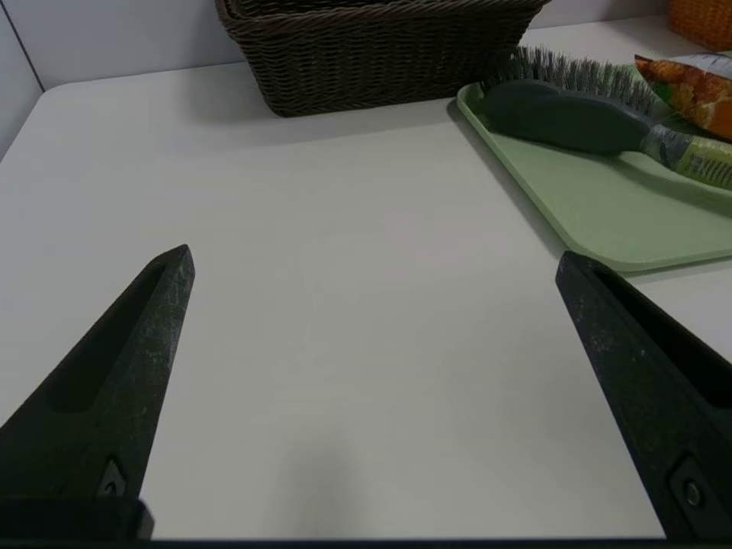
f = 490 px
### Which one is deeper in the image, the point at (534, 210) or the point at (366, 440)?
the point at (534, 210)

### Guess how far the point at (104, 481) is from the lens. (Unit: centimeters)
roughly 7.1 cm

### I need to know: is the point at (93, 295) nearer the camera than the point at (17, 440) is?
no

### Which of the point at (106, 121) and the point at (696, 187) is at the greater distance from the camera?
the point at (106, 121)

